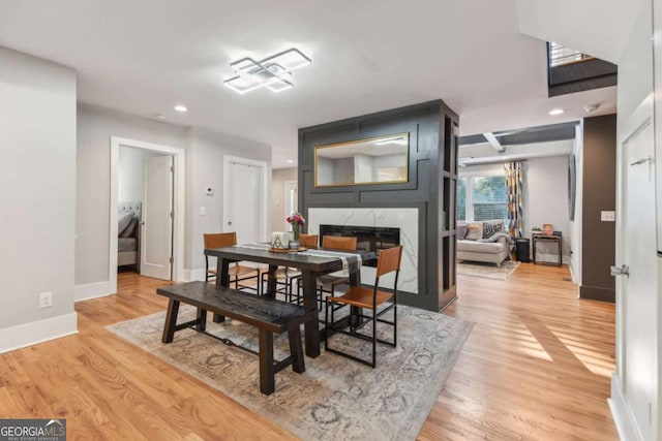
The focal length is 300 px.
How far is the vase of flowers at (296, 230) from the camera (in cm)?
292.4
